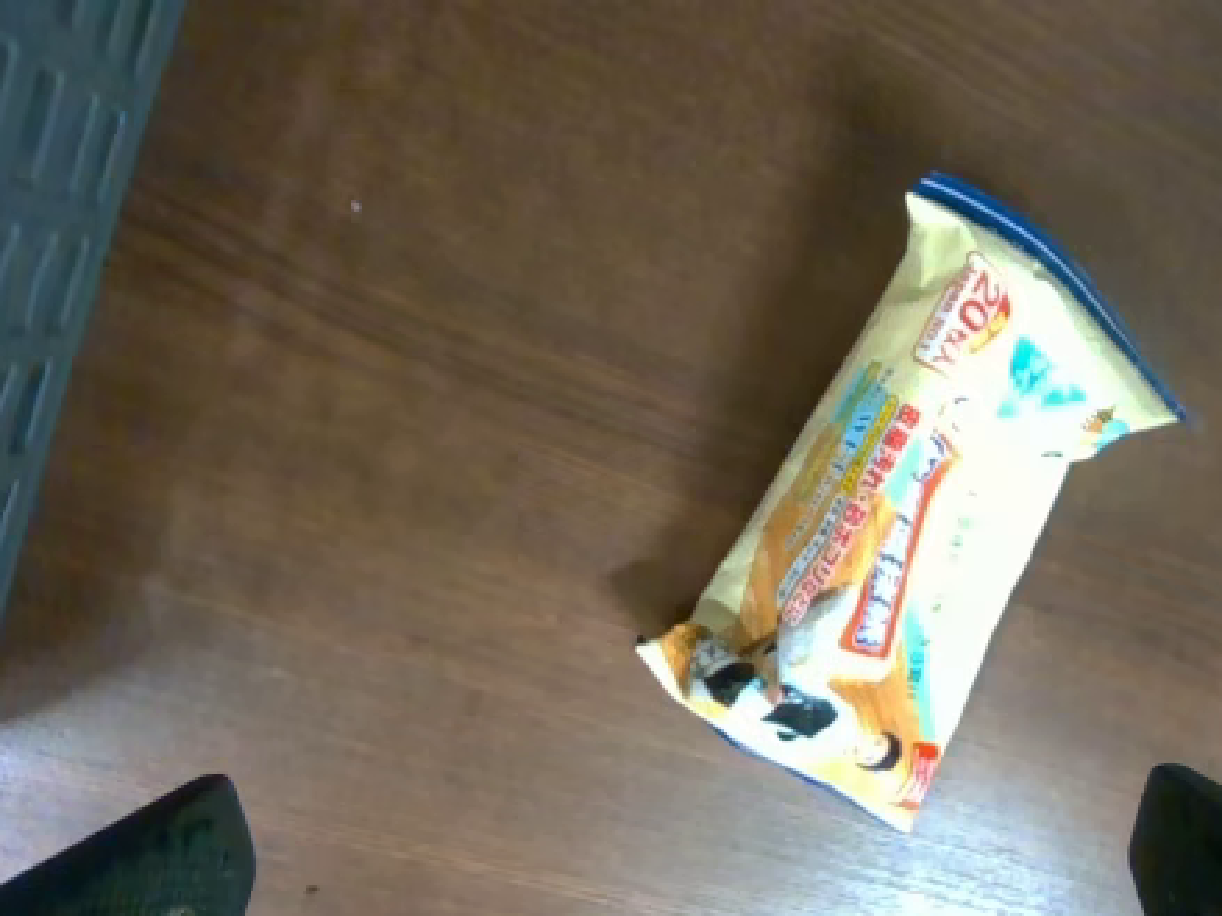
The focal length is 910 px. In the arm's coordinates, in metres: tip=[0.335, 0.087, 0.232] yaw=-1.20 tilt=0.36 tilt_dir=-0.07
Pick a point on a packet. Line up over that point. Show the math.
Packet: at (822, 655)
Spot straight below the gripper: (593, 505)
Error right in the picture ~ 0.072 m
Error up in the picture ~ -0.043 m
Picture right, in the arm's axes = (cos(yaw), sin(yaw)) = (cos(-1.20), sin(-1.20)) = (0.362, -0.932)
Picture up, in the arm's axes = (-sin(yaw), cos(yaw)) = (0.932, 0.362)
Move = error right * picture right + error up * picture up = 0.072 * (0.362, -0.932) + (-0.043) * (0.932, 0.362) = (-0.014, -0.083) m
Goal = tip + move = (0.335, 0.087) + (-0.014, -0.083) = (0.321, 0.004) m
Length of the move = sqrt((-0.014)**2 + (-0.083)**2) = 0.084 m
Lined up already (within 0.02 m)? 0.084 >= 0.02, so no
